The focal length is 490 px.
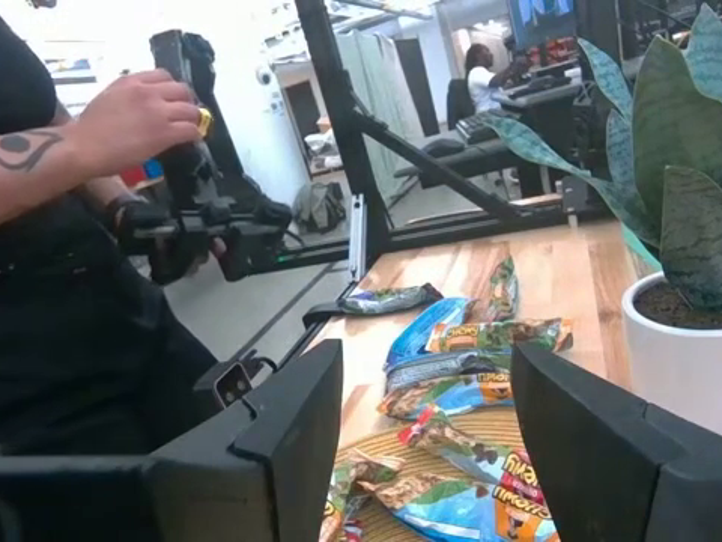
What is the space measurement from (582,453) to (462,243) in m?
0.705

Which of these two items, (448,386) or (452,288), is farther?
(452,288)

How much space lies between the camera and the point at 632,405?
7.1 cm

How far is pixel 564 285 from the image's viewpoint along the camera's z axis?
0.532 meters

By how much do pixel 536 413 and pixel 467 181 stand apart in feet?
2.281

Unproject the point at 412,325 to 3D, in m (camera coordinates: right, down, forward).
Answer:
(0.052, 0.055, 0.488)

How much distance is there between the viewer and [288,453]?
0.217ft

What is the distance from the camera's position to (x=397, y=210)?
851 millimetres

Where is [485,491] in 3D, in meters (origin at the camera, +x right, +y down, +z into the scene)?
(0.070, 0.125, 0.272)

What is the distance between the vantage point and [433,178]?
76.7cm

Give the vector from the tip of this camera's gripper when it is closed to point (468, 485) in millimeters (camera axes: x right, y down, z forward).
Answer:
(48, 106, 174)

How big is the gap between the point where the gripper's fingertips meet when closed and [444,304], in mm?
412

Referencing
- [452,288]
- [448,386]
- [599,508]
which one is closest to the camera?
[599,508]

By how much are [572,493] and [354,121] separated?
72.7cm

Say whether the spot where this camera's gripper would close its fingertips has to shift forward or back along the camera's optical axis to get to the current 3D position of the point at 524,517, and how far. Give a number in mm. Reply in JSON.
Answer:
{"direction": "forward", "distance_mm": 137}

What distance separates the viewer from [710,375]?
254 millimetres

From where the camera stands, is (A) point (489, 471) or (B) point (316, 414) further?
(A) point (489, 471)

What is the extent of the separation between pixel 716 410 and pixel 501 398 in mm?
141

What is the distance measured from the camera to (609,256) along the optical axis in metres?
0.563

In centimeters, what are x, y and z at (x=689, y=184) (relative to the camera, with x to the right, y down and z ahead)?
(14.9, -3.9, 21.4)

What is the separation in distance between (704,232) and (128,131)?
443mm

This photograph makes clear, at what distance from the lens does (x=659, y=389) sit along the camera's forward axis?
0.281 meters

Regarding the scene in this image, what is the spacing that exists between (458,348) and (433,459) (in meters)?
0.135

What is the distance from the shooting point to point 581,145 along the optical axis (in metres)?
0.657

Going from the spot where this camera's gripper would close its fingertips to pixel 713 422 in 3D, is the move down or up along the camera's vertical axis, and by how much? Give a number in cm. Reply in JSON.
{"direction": "down", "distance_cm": 6.6}

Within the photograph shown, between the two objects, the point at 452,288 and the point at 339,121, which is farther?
the point at 339,121

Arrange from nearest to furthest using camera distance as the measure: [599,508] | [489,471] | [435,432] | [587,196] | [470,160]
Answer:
[599,508] < [489,471] < [435,432] < [587,196] < [470,160]
